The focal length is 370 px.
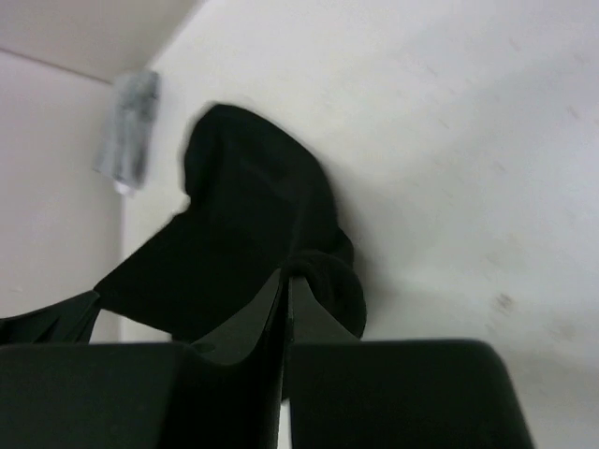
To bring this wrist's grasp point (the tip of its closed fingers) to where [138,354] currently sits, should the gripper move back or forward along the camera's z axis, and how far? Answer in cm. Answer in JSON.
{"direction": "back", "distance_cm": 11.6}

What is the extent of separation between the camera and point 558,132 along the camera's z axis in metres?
0.20

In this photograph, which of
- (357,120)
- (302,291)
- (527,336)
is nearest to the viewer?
(302,291)

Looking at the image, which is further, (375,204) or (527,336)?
(375,204)

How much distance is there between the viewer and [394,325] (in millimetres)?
266

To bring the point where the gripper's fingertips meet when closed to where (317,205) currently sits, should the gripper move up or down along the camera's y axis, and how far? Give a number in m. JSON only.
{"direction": "up", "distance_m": 0.038}

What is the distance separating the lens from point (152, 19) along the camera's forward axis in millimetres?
627

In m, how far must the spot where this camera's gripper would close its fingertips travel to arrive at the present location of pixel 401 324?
0.14

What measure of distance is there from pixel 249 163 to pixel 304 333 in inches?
12.93

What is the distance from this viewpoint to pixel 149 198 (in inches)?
25.81

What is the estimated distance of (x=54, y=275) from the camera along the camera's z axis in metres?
0.72

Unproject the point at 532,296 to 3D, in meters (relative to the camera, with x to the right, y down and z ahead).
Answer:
(0.128, 0.038, 0.201)

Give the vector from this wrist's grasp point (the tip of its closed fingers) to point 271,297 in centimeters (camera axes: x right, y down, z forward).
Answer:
(-0.4, 0.1, -4.0)

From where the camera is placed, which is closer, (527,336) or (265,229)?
(527,336)

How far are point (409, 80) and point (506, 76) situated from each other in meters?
0.07

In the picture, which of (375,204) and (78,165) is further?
(78,165)

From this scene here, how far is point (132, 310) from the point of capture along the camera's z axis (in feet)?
1.19

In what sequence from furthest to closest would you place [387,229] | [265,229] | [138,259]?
[138,259] → [265,229] → [387,229]

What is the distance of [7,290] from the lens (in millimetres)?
668

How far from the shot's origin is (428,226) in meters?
0.25

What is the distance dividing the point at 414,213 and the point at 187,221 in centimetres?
30.5

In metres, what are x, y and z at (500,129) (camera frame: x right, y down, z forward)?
(0.119, -0.059, 0.219)

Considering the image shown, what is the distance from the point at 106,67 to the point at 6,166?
0.913 feet

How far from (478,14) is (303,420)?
0.28 meters

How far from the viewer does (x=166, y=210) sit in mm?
592

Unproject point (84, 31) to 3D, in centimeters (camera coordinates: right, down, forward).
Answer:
(-38.7, -35.2, 65.1)

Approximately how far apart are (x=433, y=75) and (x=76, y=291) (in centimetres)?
77.5
